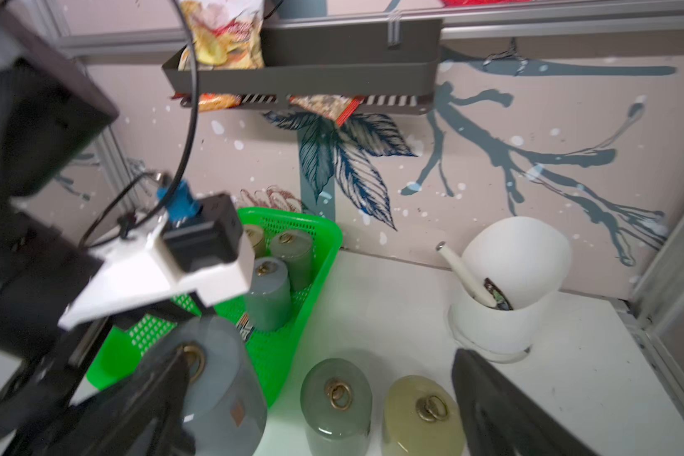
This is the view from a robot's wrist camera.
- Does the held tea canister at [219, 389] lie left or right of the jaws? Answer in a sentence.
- To bring the tool in line with the held tea canister at [219, 389], nudge it left.
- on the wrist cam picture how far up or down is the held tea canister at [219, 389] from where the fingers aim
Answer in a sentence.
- The end-effector-frame vertical offset from the gripper line to the held tea canister at [219, 389] comes out to 3.6 inches down.
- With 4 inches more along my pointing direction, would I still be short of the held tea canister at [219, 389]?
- No
